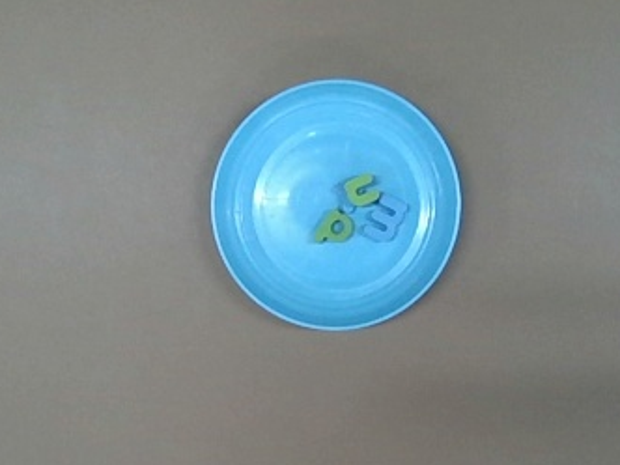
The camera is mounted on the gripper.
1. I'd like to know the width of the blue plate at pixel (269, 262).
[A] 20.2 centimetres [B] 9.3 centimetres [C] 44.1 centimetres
[A] 20.2 centimetres
